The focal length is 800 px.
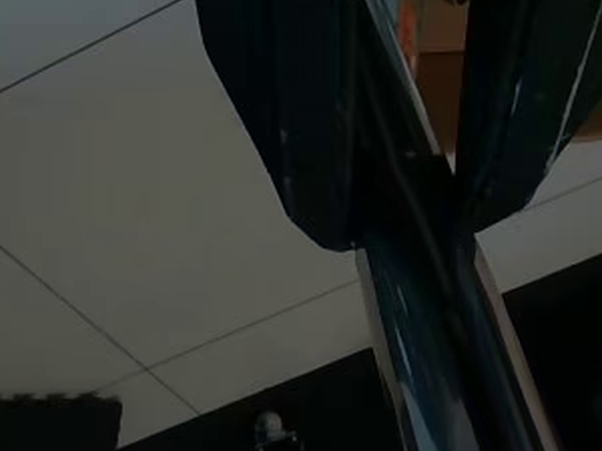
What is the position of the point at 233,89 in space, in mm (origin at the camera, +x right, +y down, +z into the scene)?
(-7, -14, 84)

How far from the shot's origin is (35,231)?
3.328ft

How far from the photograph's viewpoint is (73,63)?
2.862 ft

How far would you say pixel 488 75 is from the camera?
80mm

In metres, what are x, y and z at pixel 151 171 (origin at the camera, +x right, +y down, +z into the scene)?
(-0.183, -0.065, 0.988)

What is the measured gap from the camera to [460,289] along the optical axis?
90 mm

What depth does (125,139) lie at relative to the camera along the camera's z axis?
3.114ft

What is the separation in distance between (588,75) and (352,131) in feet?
0.080

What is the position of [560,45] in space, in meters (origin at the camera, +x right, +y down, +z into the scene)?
(0.023, -0.016, 0.073)

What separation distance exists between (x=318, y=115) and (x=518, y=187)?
2.9 cm

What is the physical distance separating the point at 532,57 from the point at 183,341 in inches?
47.04

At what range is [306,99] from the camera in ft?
0.256

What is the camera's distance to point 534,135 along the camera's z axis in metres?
0.083

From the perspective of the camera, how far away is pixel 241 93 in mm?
82

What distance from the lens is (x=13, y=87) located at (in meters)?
0.880
